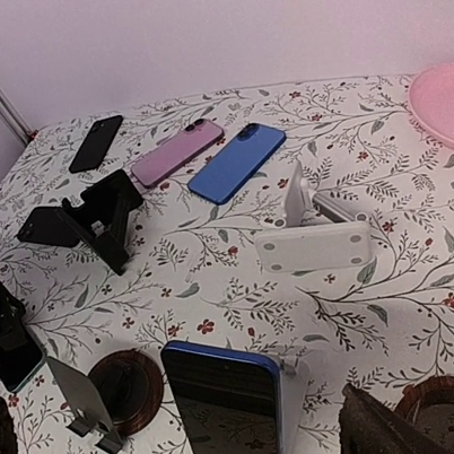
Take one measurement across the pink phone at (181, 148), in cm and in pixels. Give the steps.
Physical size ≈ 14.4 cm
Opposite edges: (138, 177), (216, 125)
Size in the image = √((216 - 138)² + (177 - 125)²) = 94 px
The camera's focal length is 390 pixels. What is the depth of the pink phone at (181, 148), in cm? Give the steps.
Depth = focal length × physical size / size in the image = 390 × 14.4 / 94 = 59.7 cm
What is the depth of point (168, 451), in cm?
30.7
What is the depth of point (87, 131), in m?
0.764
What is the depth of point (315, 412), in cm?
28.0
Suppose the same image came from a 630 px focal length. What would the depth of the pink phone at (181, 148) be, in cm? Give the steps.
Depth = focal length × physical size / size in the image = 630 × 14.4 / 94 = 96.5 cm
